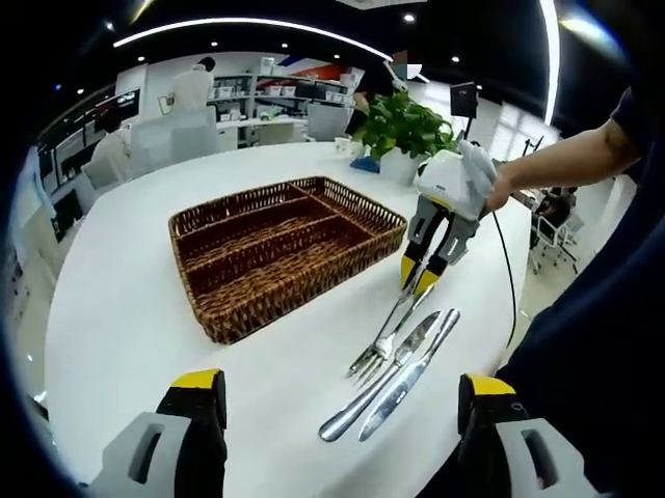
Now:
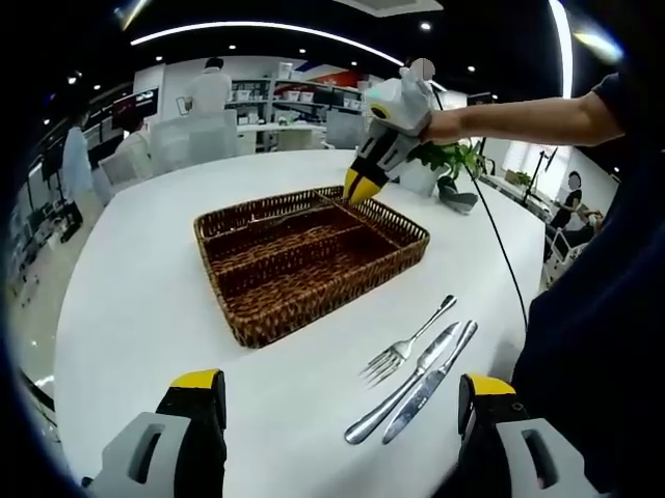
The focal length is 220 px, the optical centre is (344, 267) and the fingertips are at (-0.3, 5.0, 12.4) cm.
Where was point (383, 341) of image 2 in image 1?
[362, 334]
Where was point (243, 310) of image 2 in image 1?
[215, 306]
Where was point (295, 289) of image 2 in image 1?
[267, 283]
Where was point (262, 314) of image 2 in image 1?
[228, 310]
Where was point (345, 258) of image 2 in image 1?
[318, 249]
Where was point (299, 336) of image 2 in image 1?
[271, 331]
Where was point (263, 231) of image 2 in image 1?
[236, 226]
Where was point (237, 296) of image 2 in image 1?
[209, 292]
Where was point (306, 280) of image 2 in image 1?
[277, 273]
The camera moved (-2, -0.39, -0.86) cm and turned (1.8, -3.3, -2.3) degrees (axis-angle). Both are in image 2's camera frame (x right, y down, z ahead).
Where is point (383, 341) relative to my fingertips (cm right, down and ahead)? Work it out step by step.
Same point in image 1: (362, 334)
Lens distortion: too large to triangulate
Depth ≈ 25.0 cm
Right of the camera ≈ 4.7 cm
Down from the camera ≈ 9.0 cm
Offset = (right, down, depth) - fingertips = (4.7, 9.0, 25.0) - (-0.3, 5.0, 12.4) = (5.0, 4.0, 12.6) cm
Between the fingers? no
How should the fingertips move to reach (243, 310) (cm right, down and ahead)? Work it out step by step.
Same point in image 1: (215, 306)
Lens distortion: too large to triangulate
Depth ≈ 24.2 cm
Right of the camera ≈ -12.2 cm
Down from the camera ≈ 5.3 cm
Offset = (right, down, depth) - fingertips = (-12.2, 5.3, 24.2) - (-0.3, 5.0, 12.4) = (-11.9, 0.3, 11.8) cm
Between the fingers? no
